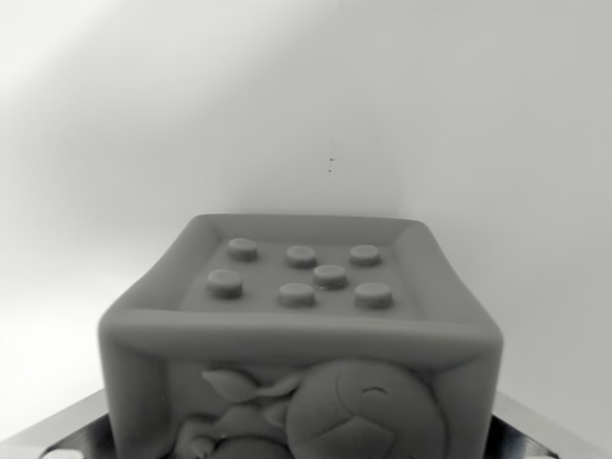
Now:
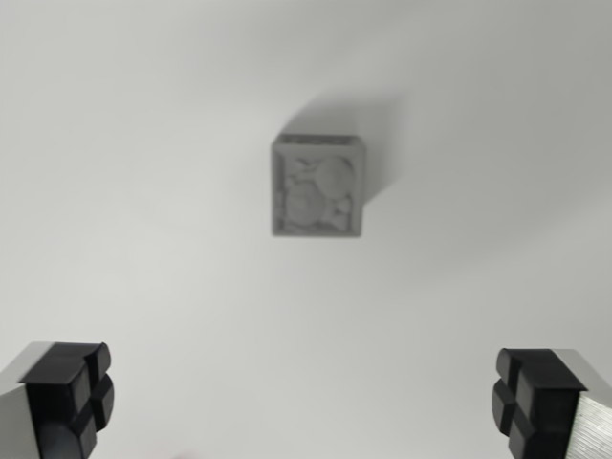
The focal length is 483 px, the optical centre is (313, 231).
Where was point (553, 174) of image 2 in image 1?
out of view
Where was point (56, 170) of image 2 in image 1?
out of view
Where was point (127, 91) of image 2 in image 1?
out of view
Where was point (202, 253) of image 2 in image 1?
out of view
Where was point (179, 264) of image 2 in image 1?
out of view
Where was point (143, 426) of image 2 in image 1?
out of view
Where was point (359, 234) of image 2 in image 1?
out of view
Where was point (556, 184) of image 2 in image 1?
out of view
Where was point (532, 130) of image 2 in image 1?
out of view
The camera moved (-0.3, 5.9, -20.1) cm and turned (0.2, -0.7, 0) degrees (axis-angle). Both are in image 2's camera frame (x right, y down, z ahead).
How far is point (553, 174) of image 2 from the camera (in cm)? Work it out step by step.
Match in image 1: out of view, so can't triangulate
Estimated depth ≈ 33.0 cm
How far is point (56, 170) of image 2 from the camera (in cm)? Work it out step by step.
Match in image 1: out of view, so can't triangulate
Estimated depth ≈ 33.3 cm
